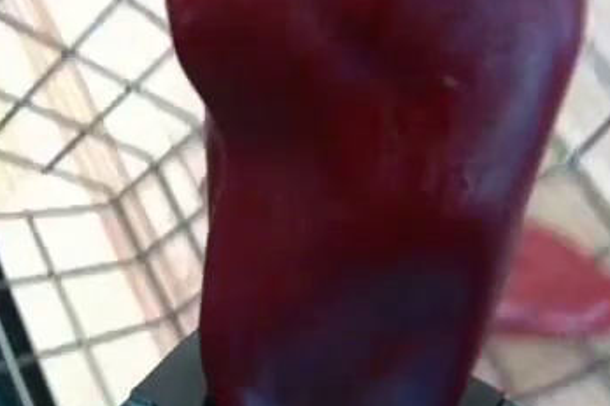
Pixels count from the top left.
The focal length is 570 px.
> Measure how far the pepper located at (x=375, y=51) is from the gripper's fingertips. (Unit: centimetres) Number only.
6.6
